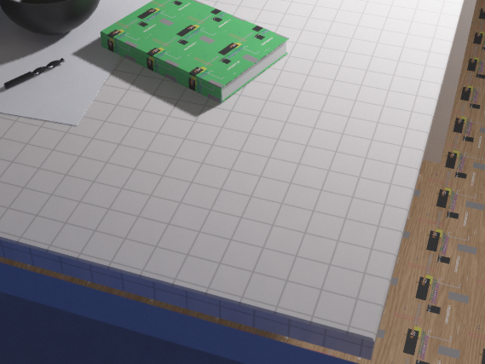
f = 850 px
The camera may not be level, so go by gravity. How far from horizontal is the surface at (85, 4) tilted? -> 83°.
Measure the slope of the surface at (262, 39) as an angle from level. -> 0°.
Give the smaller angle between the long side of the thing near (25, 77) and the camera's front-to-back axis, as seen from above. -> 46°.
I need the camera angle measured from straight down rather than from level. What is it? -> 48°.
